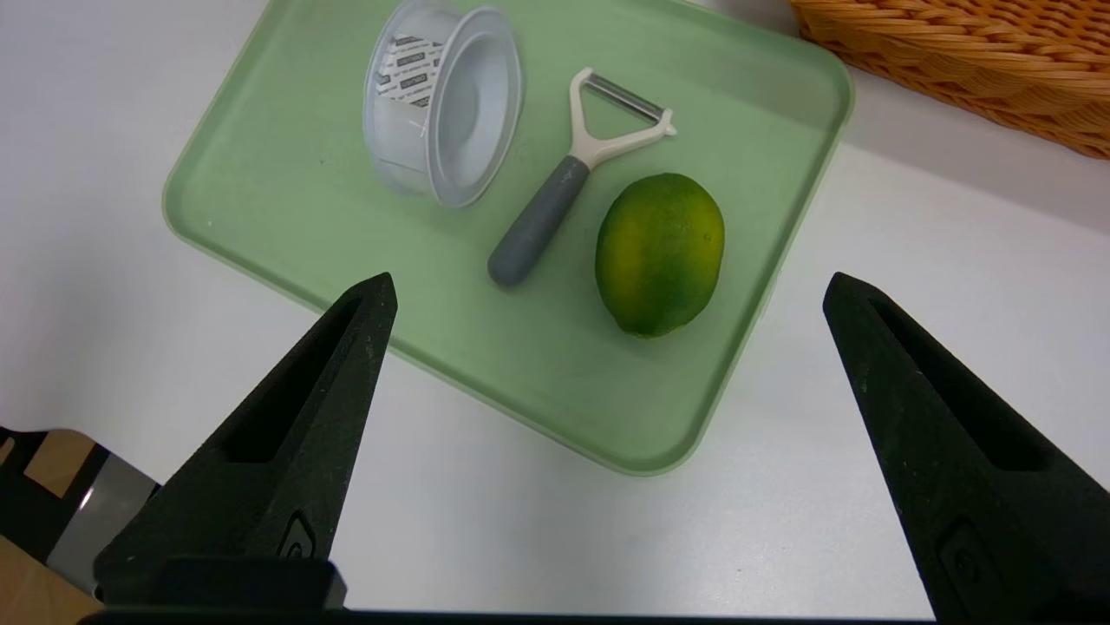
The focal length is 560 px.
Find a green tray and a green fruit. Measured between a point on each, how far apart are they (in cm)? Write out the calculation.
Green tray: at (279, 200), depth ≈ 37.2 cm
Green fruit: at (661, 237), depth ≈ 26.4 cm
Difference across the image ≈ 23.7 cm
Depth difference = 37.2 − 26.4 = 10.8 cm
Straight-line distance = √(difference across the image² + depth difference²) = √(23.7² + 10.8²) = 26.0 cm
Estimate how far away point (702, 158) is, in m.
0.334
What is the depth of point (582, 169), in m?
0.330
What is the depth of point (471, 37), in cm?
26.9
